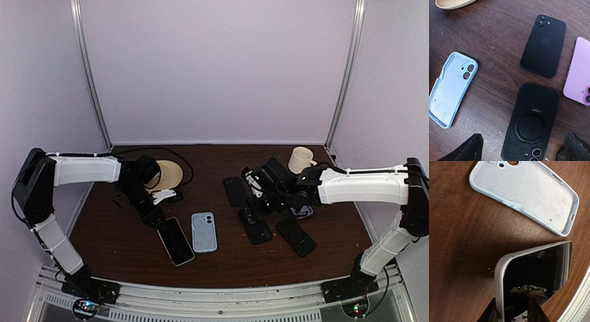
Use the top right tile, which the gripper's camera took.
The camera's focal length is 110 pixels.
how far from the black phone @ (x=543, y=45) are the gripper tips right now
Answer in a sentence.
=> From the end effector fingertips to the black phone @ (x=543, y=45) it is 18.3 cm.
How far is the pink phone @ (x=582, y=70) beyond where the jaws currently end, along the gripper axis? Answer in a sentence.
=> The approach depth from the fingertips to the pink phone @ (x=582, y=70) is about 13.7 cm.
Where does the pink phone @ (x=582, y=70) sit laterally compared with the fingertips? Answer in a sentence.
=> Centering the tool tip on the pink phone @ (x=582, y=70) calls for a sideways translation of 12.3 cm right.
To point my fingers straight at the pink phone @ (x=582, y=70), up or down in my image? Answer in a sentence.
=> For the fingers to point right at the pink phone @ (x=582, y=70), the wrist-cam view says move up.
